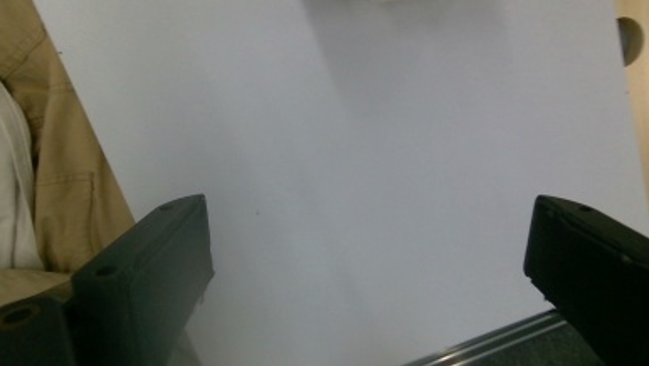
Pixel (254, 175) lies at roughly 0.344 m from the camera.
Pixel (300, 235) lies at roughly 0.357 m from the camera.
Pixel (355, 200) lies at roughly 0.354 m from the camera.
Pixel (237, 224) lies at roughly 0.351 m from the camera.
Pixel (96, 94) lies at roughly 0.322 m from the camera.
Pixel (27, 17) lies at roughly 0.400 m from the camera.
